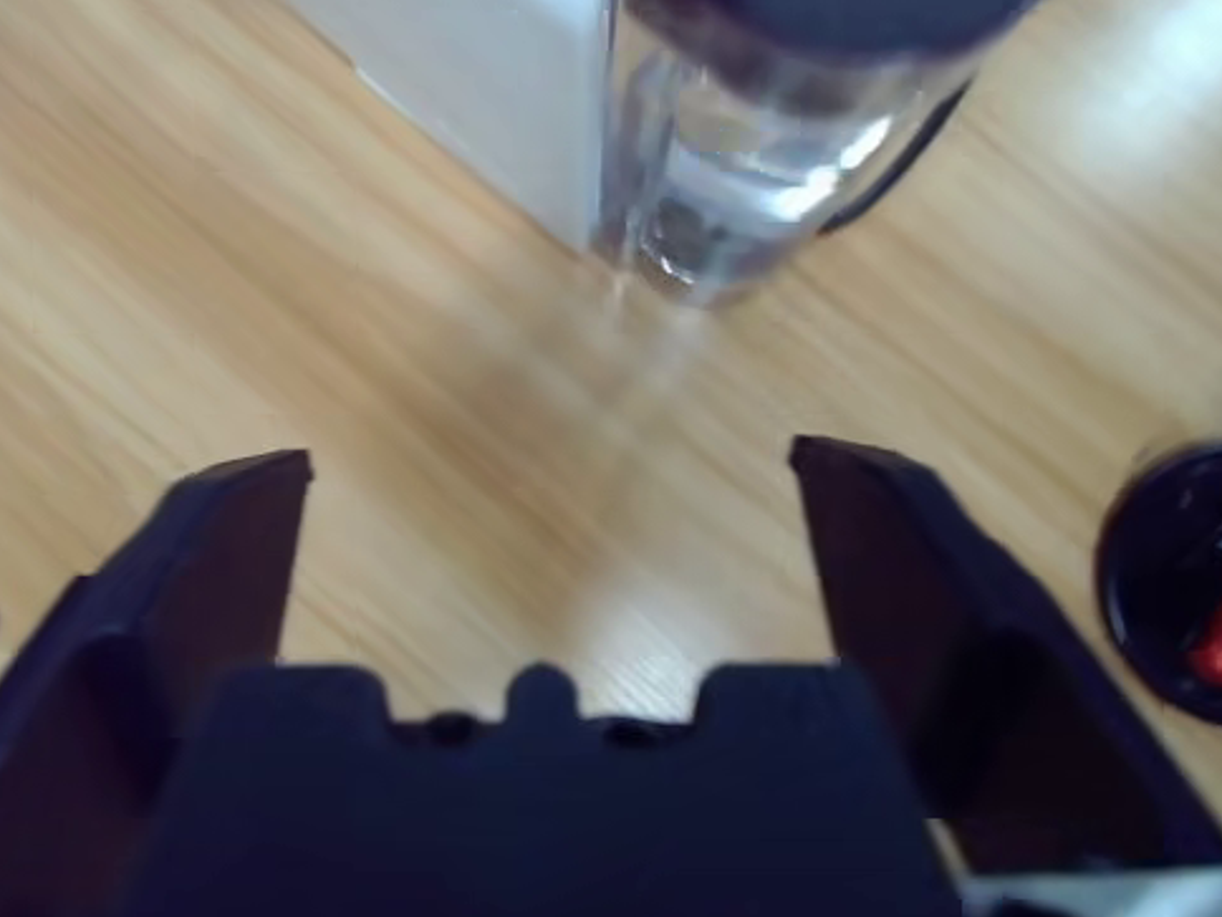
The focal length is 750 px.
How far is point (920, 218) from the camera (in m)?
0.301
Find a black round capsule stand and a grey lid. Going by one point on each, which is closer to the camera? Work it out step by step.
Black round capsule stand: at (1218, 582), depth ≈ 27.7 cm
Grey lid: at (819, 54), depth ≈ 13.8 cm
Compare the depths: 13.8 < 27.7
Closer: grey lid
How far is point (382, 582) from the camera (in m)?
0.303
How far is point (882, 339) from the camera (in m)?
0.299
